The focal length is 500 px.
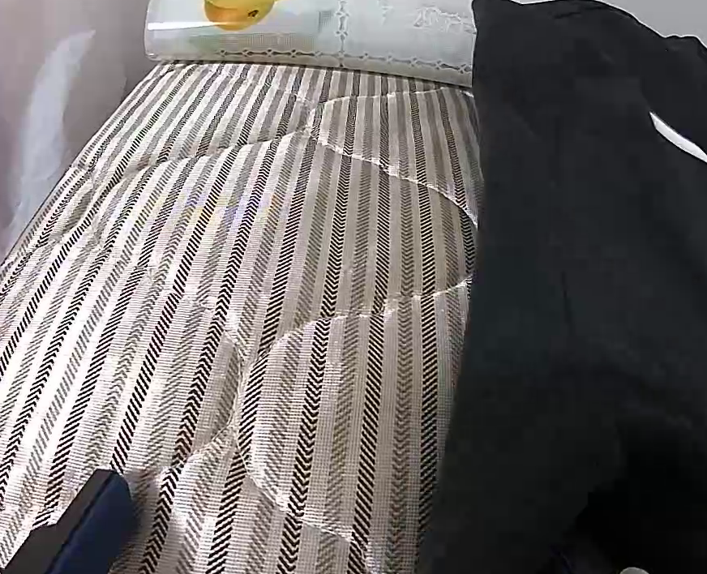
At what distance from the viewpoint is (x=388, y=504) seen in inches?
4.32

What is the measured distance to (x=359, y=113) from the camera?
0.239 metres

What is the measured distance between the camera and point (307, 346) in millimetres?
139

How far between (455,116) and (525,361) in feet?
0.562

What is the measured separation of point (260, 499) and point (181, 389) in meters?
0.037

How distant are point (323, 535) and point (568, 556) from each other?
0.055 m

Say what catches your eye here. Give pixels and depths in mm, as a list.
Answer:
- striped mattress [235, 306]: 146 mm

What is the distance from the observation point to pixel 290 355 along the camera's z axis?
136 millimetres

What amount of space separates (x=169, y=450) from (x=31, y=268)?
0.091 m

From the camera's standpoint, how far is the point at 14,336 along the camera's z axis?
129 millimetres

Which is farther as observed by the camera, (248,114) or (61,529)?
(248,114)

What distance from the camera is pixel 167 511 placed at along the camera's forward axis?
0.101 meters

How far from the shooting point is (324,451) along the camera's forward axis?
11.7cm

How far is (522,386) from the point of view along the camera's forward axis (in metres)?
0.110

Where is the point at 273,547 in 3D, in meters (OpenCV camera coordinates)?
(-0.017, 0.058, 0.099)

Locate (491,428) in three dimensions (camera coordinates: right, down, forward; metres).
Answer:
(0.031, 0.031, 0.104)

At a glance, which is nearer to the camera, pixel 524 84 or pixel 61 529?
pixel 61 529

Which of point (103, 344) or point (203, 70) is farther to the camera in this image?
point (203, 70)
